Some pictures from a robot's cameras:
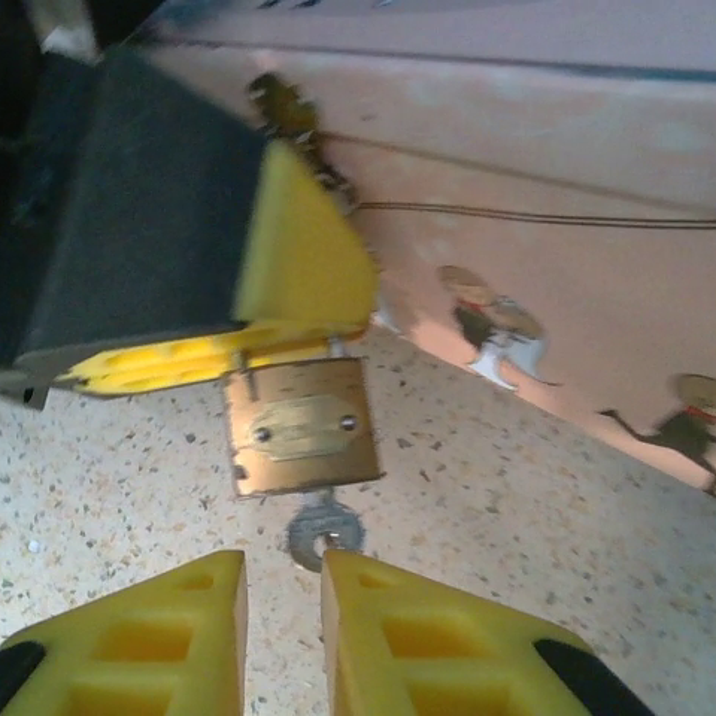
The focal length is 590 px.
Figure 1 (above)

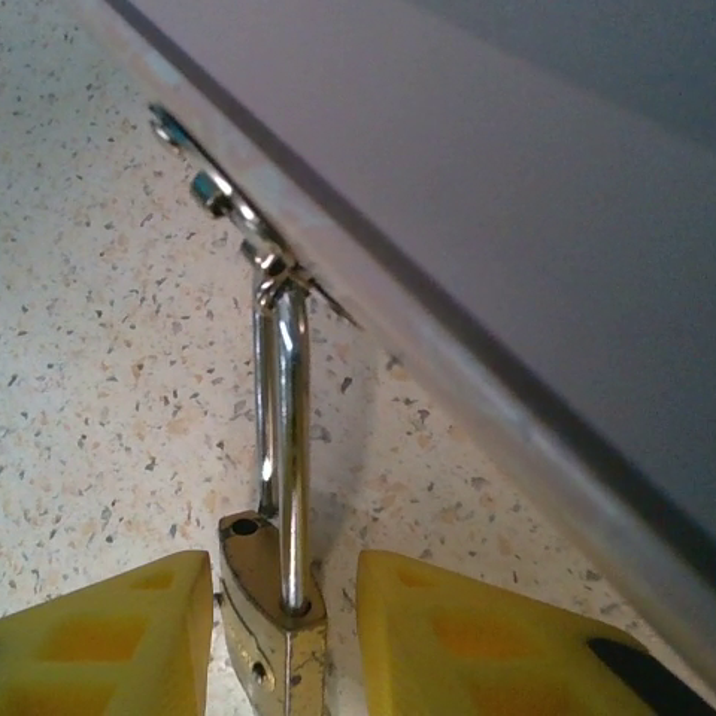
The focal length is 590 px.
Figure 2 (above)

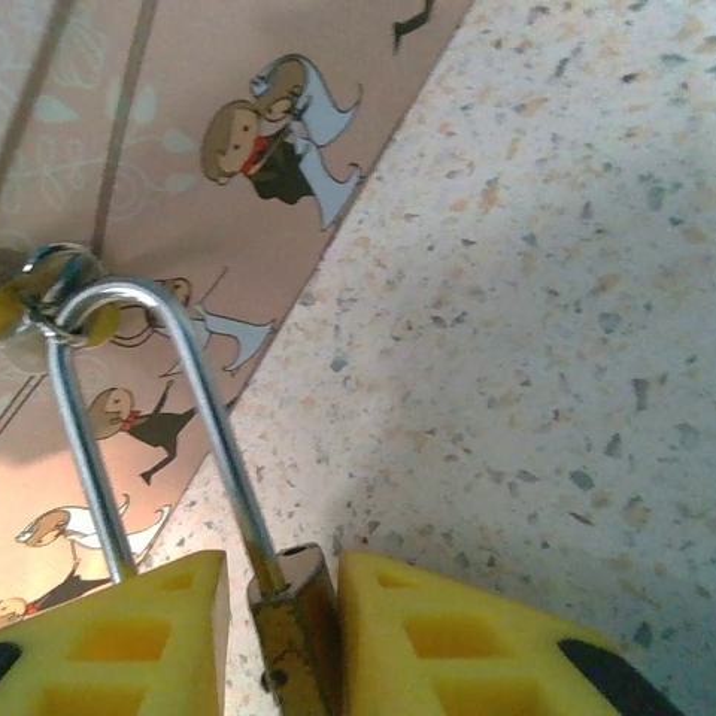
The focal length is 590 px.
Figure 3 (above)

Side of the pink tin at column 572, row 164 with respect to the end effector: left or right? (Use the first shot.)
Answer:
right
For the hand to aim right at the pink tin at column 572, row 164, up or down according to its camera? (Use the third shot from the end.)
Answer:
up
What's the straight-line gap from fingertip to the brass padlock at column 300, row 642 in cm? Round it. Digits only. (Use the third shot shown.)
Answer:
1
